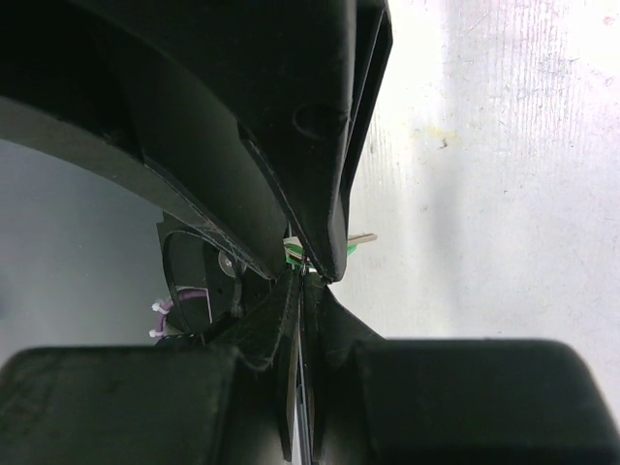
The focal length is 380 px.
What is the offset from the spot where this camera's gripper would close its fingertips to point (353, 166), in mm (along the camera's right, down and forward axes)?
(17, -40, -26)

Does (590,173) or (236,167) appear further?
(590,173)

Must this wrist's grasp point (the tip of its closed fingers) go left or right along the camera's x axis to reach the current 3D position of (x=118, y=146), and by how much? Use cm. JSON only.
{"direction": "left", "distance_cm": 3.1}

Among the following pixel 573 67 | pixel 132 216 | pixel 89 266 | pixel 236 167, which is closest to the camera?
pixel 236 167

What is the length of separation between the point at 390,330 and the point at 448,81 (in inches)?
7.34

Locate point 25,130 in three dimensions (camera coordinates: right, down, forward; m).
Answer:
(-0.047, -0.017, 0.062)

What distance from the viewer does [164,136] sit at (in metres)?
0.08

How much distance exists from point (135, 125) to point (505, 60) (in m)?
0.24

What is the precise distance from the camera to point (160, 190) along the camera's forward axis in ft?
0.28

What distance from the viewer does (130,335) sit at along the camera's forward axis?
17.05 inches

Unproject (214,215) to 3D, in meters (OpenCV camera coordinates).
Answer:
(-0.023, -0.004, 0.095)

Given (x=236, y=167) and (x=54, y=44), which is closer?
(x=54, y=44)

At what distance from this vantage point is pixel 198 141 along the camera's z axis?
0.286 ft

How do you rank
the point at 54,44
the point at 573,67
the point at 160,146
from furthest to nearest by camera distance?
1. the point at 573,67
2. the point at 160,146
3. the point at 54,44

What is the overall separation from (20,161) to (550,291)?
551 millimetres

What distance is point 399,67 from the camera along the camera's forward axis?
10.13 inches

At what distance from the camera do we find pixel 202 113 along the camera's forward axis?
8.8 cm

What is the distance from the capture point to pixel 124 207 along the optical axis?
39.2 cm

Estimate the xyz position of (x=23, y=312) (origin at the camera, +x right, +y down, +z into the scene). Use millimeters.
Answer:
(-387, 111, 514)

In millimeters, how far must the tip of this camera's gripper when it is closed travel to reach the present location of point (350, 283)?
164

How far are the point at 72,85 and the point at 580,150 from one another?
26.3cm

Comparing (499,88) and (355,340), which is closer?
(355,340)

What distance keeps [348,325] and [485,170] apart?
0.666 ft

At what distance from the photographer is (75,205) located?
42.4cm

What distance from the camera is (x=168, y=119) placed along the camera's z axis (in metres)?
0.08

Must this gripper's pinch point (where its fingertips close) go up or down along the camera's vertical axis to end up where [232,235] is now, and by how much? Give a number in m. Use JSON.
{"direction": "up", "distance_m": 0.017}

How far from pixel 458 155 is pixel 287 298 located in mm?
192
